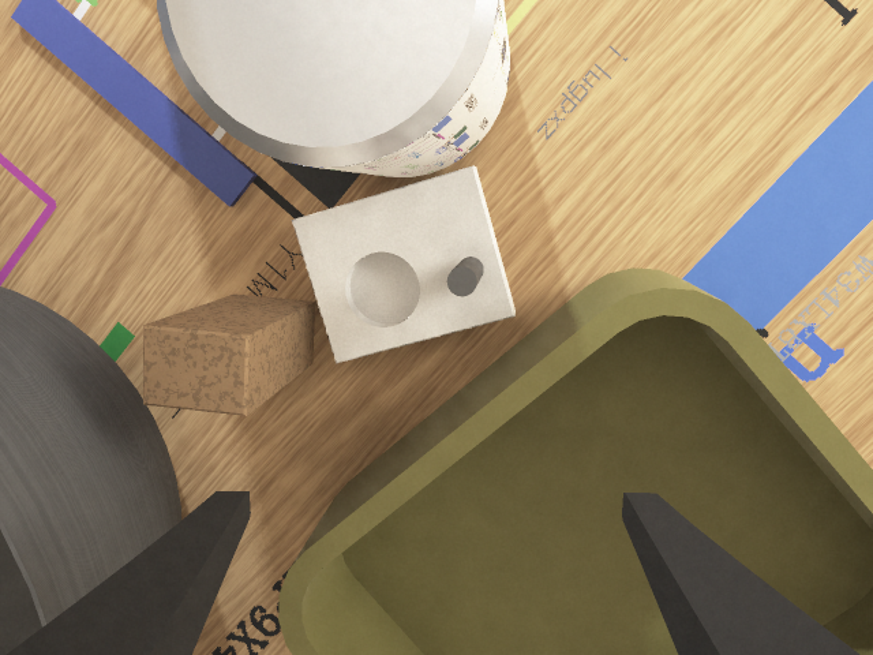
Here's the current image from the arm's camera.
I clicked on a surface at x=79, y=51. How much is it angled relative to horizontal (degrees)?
Approximately 0°.
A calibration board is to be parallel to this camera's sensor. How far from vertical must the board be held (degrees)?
Approximately 78°.
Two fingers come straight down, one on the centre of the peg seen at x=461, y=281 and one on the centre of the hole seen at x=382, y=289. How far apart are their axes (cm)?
Approximately 3.2 centimetres.
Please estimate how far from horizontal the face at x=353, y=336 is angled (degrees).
Approximately 0°.
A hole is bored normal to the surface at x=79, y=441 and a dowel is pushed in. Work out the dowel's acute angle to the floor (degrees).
Approximately 13°.
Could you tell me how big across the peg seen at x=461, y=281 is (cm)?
Approximately 0.9 centimetres.
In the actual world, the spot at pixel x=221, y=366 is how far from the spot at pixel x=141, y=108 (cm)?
Approximately 11.6 centimetres.
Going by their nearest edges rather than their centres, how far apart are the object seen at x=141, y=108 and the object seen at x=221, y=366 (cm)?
Approximately 3.2 centimetres.
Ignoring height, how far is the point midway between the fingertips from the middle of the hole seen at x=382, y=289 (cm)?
Approximately 4.4 centimetres.
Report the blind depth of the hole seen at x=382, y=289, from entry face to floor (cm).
Approximately 0.7 centimetres.
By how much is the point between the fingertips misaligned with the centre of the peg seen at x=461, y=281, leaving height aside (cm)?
Approximately 3.8 centimetres.
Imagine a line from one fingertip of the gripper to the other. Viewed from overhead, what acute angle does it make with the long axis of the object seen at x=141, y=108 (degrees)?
Approximately 40°.
